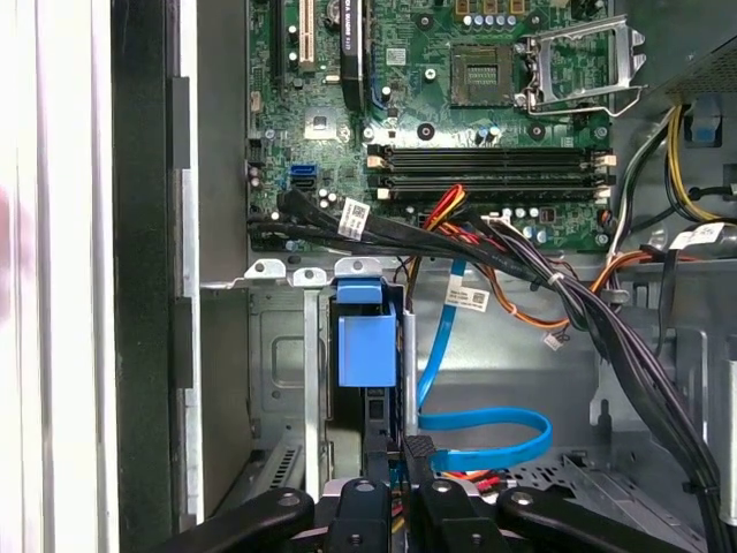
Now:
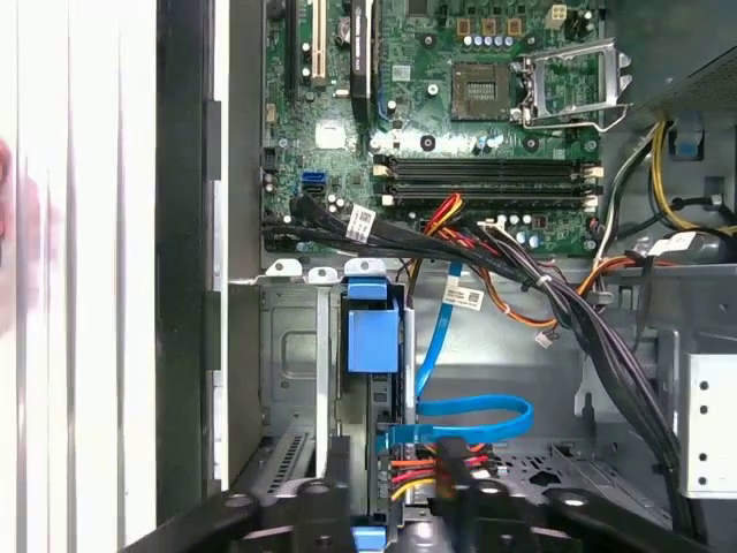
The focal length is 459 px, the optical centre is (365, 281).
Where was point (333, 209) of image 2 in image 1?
[324, 204]
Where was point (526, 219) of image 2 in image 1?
[533, 212]
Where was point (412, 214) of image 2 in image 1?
[410, 209]
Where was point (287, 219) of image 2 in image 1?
[275, 216]
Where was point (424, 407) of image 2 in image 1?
[427, 421]
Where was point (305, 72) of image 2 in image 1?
[292, 56]
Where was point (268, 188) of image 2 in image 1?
[254, 182]
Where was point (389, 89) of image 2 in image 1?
[384, 74]
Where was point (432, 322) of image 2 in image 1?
[434, 325]
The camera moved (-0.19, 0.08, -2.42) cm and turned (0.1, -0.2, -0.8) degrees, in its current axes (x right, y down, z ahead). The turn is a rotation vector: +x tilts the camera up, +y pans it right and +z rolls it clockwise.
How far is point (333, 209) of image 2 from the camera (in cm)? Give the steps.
Same point in image 1: (324, 204)
Lens distortion: small
Without the rotation = (324, 204) rotated by (-0.1, 0.2, 0.8) degrees = (327, 204)
Shift in x = 327 − 333 = -6 px, too small to triangulate
Depth ≈ 32.6 cm
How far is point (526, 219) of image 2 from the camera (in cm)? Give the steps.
Same point in image 1: (533, 212)
Lens distortion: small
Without the rotation = (533, 212) rotated by (-0.1, 0.2, 0.8) degrees = (536, 215)
Shift in x = 536 − 526 = 10 px
Pixels from centre = 536 − 365 = 171 px
Depth = (focal length × move right − pixels from centre × move ahead) / shift = (459 × (-0.19) − 171 × (-2.42)) / 10 = (-87.21 − (-413.82)) / 10 = 326.61 / 10 = 32.7 cm
